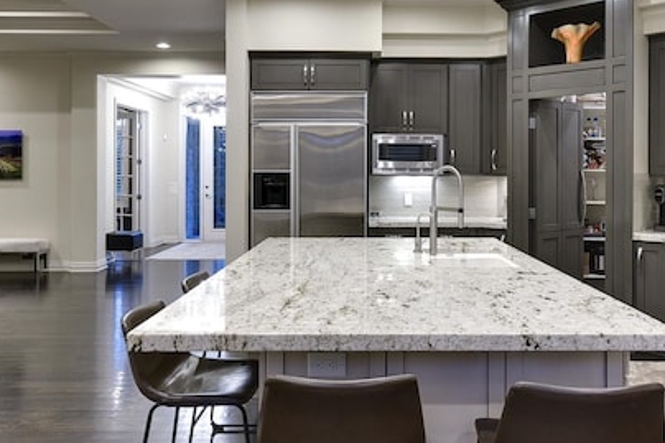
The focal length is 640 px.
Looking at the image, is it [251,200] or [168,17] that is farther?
[168,17]

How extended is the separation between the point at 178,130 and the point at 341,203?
24.1 ft

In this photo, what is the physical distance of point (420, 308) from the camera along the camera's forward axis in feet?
6.73

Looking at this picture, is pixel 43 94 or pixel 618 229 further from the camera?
pixel 43 94

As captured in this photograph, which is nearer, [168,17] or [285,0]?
[285,0]

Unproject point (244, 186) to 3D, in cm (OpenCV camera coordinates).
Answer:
(-75, -30, 562)

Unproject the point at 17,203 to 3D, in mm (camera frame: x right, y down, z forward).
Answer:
(-4227, -255, 9061)

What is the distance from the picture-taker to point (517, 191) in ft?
17.9

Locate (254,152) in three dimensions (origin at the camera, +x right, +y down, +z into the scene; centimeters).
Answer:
(-67, -60, 565)

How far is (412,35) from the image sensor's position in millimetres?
5924

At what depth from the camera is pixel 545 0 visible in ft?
16.9

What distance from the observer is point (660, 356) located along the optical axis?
472cm

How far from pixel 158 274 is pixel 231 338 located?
24.6 feet

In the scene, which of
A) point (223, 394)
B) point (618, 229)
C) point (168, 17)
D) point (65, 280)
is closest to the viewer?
point (223, 394)

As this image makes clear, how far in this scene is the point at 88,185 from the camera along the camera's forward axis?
8902 millimetres

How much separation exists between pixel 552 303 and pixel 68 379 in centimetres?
345

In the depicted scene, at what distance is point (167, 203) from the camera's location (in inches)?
485

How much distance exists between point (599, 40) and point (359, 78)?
2.11m

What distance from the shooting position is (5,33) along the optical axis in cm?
784

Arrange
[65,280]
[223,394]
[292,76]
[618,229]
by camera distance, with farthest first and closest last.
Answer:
1. [65,280]
2. [292,76]
3. [618,229]
4. [223,394]

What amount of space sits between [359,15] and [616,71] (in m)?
2.21

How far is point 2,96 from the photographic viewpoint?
902 cm

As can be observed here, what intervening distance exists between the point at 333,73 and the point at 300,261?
294 centimetres
